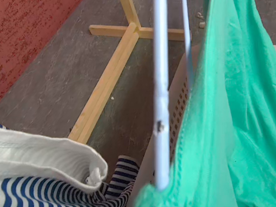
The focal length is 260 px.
Tell me the distance from the camera to the spot at [6, 102]. (Unit: centimetres) Answer in a sentence.
I'd say 64.0 centimetres.

So how far away from us is the spot at [23, 30] in this picture (centimetres)? Answer in a sentence.
It's roughly 66.9 centimetres from the lens.

How far is the spot at [86, 179] away from the spot at [72, 12] (centimetres)? Tell me briefly.
Close to 67.4 centimetres.

how far is the spot at [37, 24] from the spot at [23, 30] in real life
(Unit: centimetres) Answer in a sentence.
It's about 4.3 centimetres.

What is the distance between the spot at [274, 9] and the spot at [124, 125], measured point to point (centimetres)? Tell me briefly.
Around 41.3 centimetres, point to point.

Estimate how far from the lens the spot at [37, 24] is. (Unit: centimetres) Answer in a sentence.
That's 69.8 centimetres.

Please verify whether the lens is less than 40 centimetres from the spot at [72, 12]. Return a boolean.
false

